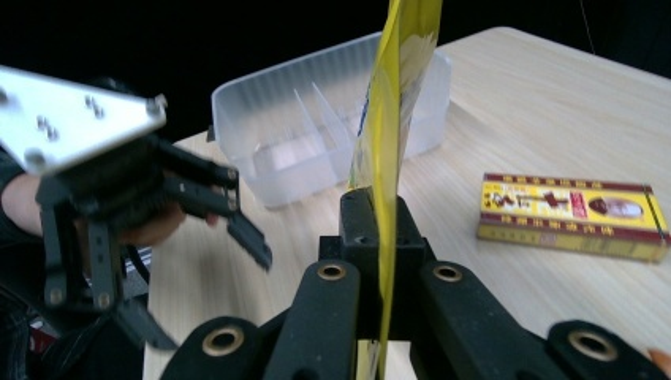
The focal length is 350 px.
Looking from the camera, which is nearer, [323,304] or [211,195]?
[323,304]

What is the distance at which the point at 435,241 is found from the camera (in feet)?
0.963

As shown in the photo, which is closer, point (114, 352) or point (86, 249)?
point (86, 249)

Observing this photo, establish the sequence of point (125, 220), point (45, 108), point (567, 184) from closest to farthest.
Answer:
point (45, 108), point (125, 220), point (567, 184)

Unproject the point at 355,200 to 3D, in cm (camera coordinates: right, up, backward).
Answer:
(0.6, -0.3, -10.2)

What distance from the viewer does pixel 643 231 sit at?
0.777ft

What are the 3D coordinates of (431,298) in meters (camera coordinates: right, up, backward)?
(0.018, -0.020, -0.063)

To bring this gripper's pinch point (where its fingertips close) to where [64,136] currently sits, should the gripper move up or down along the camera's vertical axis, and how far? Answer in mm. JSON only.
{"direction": "up", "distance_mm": 31}

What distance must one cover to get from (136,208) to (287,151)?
0.241 meters

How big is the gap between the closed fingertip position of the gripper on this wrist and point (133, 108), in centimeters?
13.1

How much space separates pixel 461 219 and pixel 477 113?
17.6 cm

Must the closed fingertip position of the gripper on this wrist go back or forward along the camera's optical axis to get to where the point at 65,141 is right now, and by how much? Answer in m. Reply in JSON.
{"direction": "forward", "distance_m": 0.047}

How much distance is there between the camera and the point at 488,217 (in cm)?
27.2

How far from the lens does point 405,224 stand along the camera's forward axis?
0.271 ft

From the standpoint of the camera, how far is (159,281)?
322 mm

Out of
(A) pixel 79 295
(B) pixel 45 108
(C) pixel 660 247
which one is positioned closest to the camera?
(B) pixel 45 108

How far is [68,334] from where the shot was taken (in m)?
0.382

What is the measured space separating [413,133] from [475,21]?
115.9 cm

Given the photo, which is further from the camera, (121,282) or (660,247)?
(660,247)

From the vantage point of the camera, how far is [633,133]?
341 millimetres

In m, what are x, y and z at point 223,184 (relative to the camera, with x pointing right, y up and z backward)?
(-0.075, 0.004, -0.232)

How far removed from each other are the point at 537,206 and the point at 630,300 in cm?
8.3

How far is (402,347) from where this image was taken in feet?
0.772

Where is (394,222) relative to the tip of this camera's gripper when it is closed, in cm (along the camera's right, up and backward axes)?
(0.3, 0.0, 4.2)

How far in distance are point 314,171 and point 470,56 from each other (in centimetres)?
35.5

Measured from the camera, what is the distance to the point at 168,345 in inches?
7.27

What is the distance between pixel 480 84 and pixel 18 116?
1.553 ft
